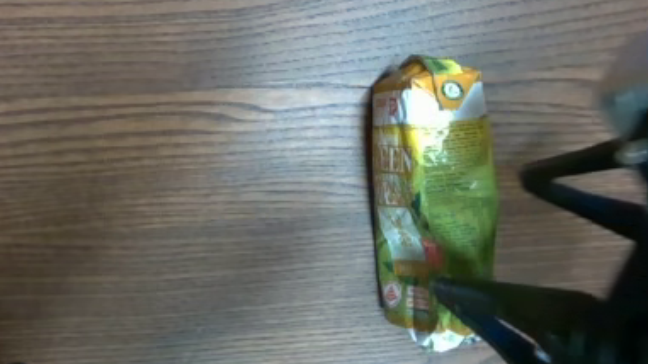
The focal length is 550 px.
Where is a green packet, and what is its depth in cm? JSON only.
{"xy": [434, 184], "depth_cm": 25.8}
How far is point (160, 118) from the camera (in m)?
0.287
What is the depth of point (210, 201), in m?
0.296
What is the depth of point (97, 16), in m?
0.277
